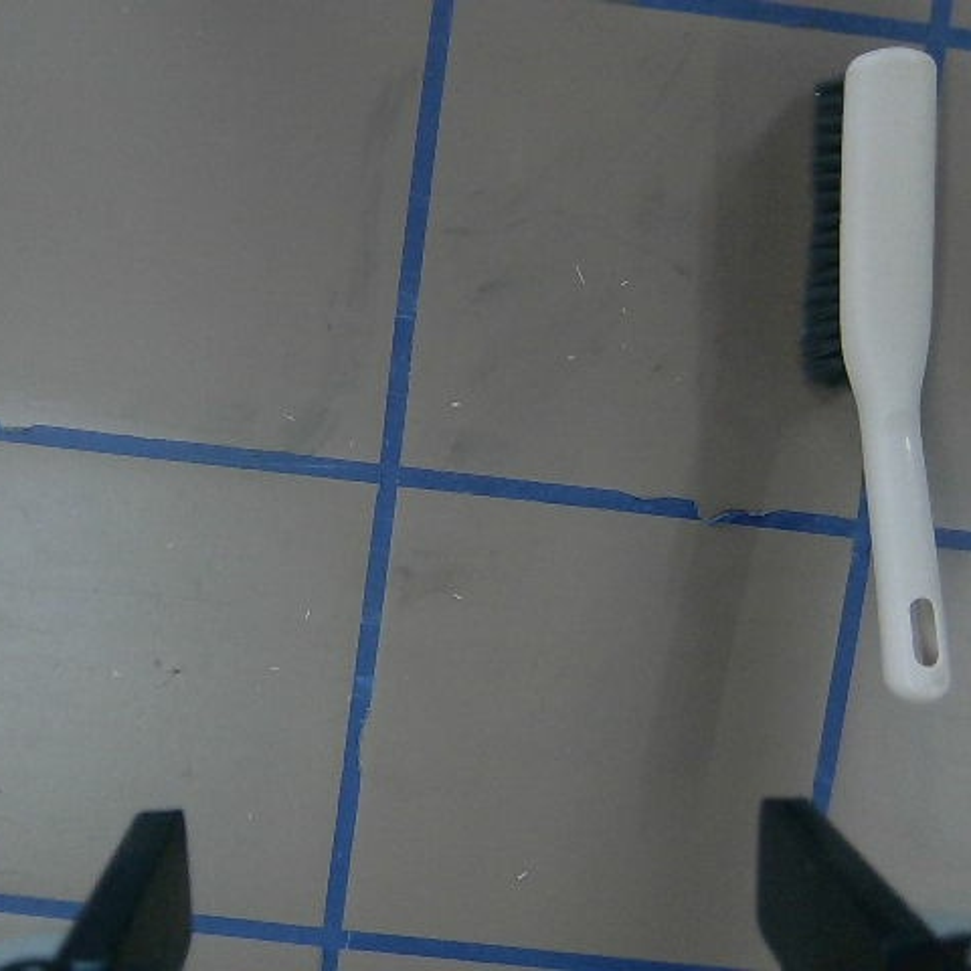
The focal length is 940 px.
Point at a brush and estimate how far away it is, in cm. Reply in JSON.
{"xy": [885, 304], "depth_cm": 40.1}
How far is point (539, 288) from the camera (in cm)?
45.2
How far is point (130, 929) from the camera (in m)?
0.115
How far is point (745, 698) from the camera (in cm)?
47.2
